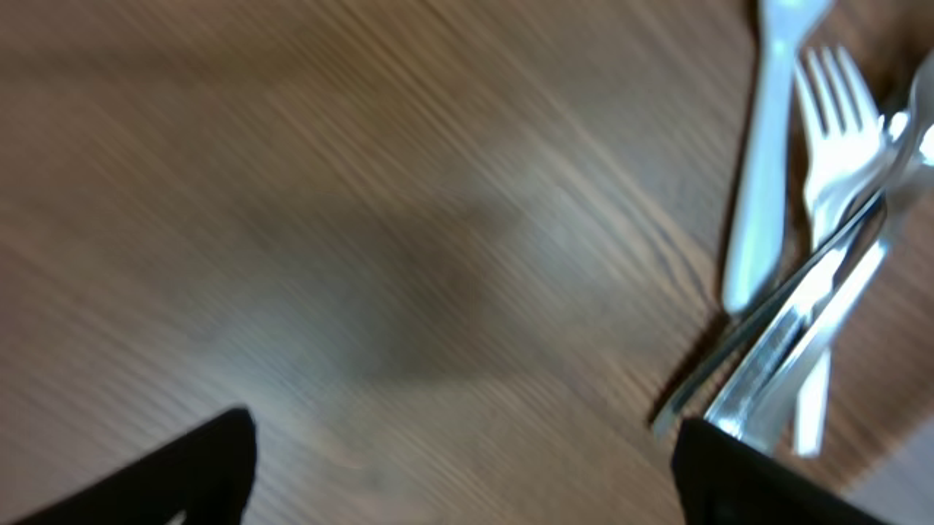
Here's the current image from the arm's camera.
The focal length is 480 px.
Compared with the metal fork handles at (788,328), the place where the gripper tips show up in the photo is lower.
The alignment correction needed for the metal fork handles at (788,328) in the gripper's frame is 5.2 in to the right and 1.5 in down.
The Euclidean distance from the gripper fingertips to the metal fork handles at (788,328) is 6.5 in.
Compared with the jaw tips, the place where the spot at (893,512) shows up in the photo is lower.
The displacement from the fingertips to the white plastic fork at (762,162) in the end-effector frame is 4.4 in to the right, 1.1 in up and 4.3 in forward.
